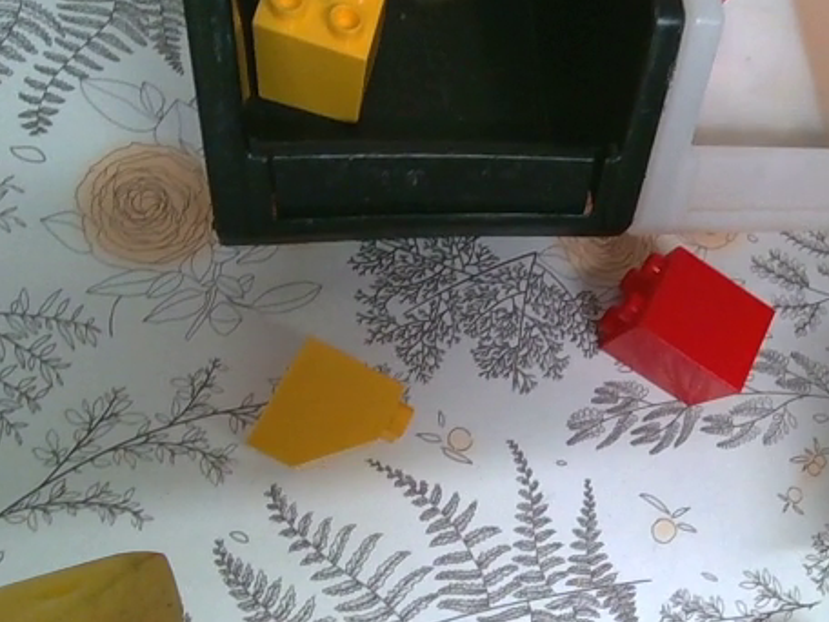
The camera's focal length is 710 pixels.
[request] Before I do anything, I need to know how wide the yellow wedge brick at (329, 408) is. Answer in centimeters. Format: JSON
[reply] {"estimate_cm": 2.8}
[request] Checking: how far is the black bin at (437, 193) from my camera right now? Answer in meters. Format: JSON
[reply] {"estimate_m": 0.197}
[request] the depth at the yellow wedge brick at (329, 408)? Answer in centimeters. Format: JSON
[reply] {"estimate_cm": 18.1}
